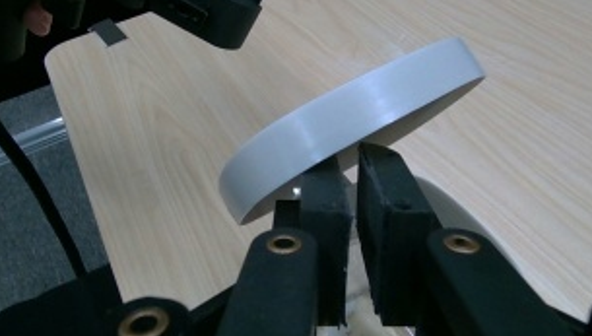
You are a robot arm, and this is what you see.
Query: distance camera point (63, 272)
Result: Looks like 94.2 centimetres.
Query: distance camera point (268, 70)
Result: Looks like 36.5 centimetres.
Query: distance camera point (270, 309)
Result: Looks like 5.7 centimetres.
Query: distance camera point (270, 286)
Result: Looks like 6.2 centimetres.
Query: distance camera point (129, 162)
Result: Looks like 31.3 centimetres.
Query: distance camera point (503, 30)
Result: Looks like 37.6 centimetres.
